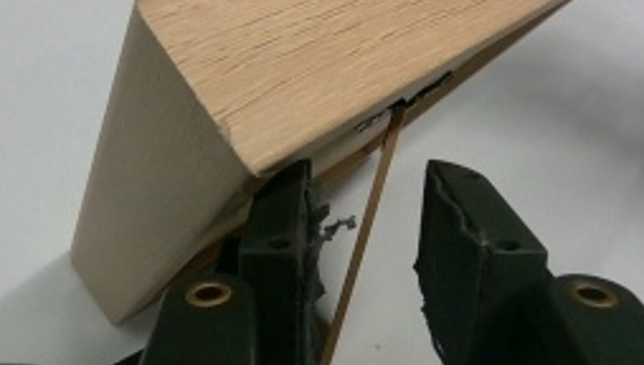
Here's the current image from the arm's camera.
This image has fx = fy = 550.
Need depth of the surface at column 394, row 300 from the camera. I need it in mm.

About 187 mm.

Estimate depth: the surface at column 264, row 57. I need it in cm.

About 7.7 cm.

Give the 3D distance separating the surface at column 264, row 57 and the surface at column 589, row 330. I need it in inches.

About 2.1 in.

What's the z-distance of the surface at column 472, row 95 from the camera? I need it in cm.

About 27.3 cm.

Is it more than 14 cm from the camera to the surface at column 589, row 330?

No.

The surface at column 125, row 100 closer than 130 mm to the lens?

Yes.

